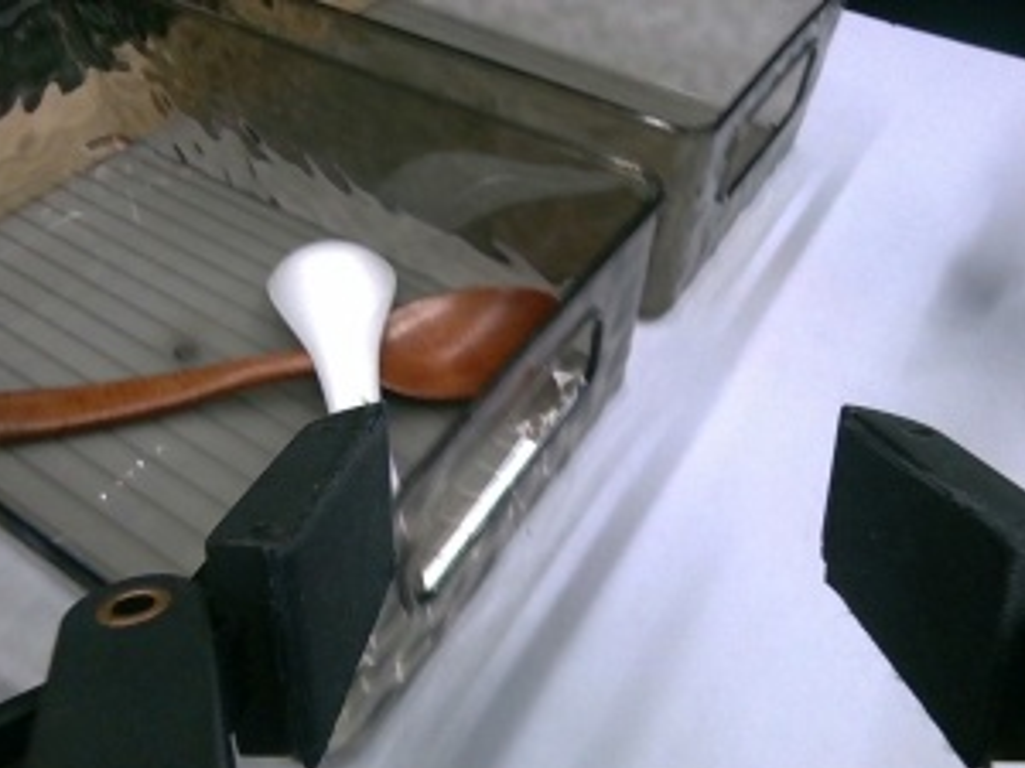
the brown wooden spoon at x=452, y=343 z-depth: 9.1 inches.
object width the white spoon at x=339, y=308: 1.3 inches.
